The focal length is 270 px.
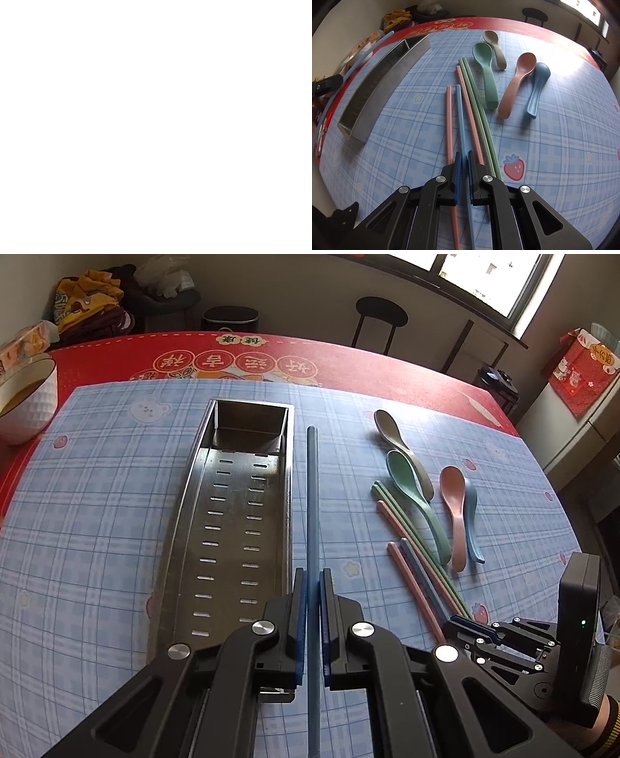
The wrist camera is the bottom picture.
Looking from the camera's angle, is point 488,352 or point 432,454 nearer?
point 432,454

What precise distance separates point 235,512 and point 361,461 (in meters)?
0.168

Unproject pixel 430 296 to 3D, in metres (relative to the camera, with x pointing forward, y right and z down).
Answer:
(0.948, 0.585, -1.020)

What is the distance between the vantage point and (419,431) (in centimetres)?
40.3

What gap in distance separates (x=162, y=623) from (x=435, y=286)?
155.0 cm

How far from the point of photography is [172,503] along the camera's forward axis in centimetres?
24.0

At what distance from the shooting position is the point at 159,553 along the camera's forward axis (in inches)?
8.27

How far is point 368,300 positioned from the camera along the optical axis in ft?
3.071

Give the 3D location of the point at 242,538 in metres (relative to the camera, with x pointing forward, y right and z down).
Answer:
(0.238, -0.060, 0.029)

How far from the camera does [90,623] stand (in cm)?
15.7

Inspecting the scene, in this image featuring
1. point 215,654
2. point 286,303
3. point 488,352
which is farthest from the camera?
point 488,352

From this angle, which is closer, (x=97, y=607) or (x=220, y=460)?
(x=97, y=607)

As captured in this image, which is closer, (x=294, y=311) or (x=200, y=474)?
(x=200, y=474)

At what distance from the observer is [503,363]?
125.2 centimetres

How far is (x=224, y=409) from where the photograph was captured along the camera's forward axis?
28.7 cm

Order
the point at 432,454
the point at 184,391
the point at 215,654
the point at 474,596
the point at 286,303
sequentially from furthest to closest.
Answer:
the point at 286,303
the point at 432,454
the point at 184,391
the point at 474,596
the point at 215,654

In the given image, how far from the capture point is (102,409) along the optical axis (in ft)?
0.932

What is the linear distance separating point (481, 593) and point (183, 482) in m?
0.331

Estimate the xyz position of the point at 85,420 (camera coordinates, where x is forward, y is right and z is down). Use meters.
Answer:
(0.268, -0.309, -0.118)

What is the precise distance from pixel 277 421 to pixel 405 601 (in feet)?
0.783

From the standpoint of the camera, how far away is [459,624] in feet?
0.689

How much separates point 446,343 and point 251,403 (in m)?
1.440

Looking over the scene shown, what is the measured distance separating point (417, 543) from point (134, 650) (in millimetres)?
289
